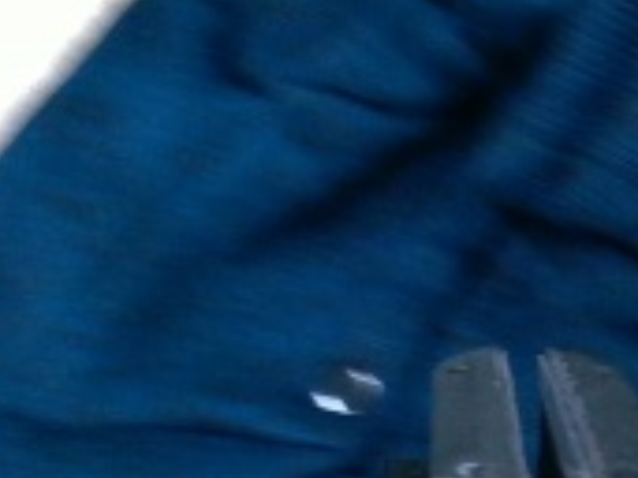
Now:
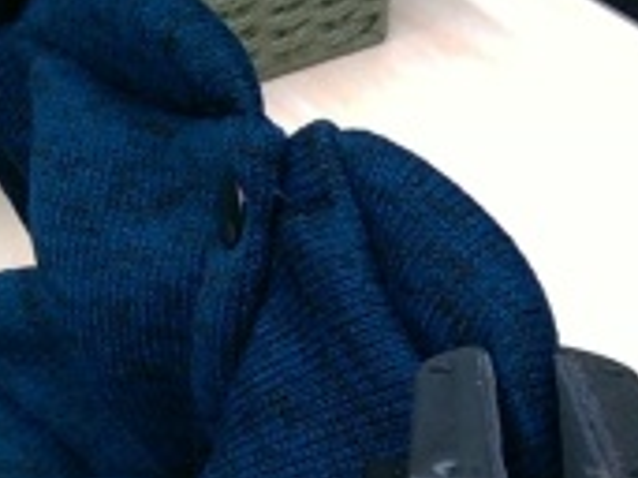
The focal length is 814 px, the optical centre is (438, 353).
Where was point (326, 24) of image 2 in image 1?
out of view
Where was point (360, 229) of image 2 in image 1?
moved
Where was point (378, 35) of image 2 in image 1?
out of view
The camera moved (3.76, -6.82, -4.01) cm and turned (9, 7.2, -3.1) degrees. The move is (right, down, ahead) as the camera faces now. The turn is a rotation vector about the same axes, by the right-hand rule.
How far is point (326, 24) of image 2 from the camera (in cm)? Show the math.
Match in image 1: out of view, so can't triangulate
Estimated depth ≈ 39.2 cm
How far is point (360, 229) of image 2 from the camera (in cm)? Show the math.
Match in image 1: it moved, so can't triangulate
Estimated depth ≈ 11.6 cm
